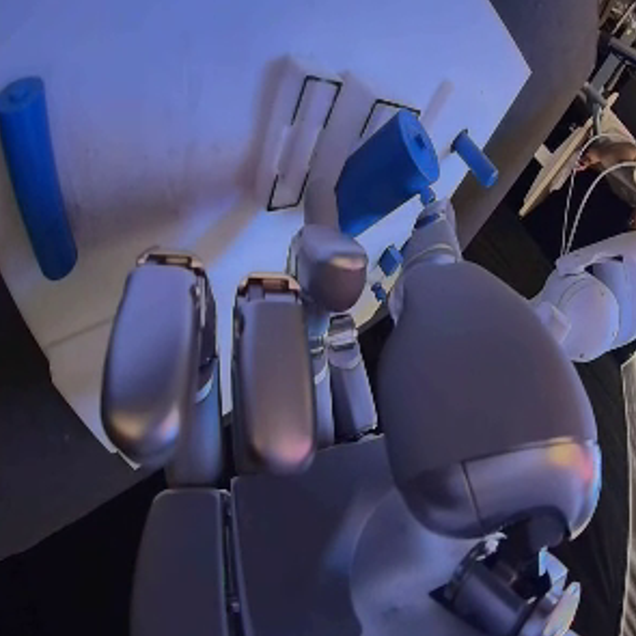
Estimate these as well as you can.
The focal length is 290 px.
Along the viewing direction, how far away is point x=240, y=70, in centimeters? about 8.2 centimeters
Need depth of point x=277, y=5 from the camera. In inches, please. about 2.8 inches
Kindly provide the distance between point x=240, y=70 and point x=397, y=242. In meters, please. about 0.226 meters
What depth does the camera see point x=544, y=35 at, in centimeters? about 16.1 centimeters
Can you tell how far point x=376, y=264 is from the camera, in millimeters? about 283 millimeters
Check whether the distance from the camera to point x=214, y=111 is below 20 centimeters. yes
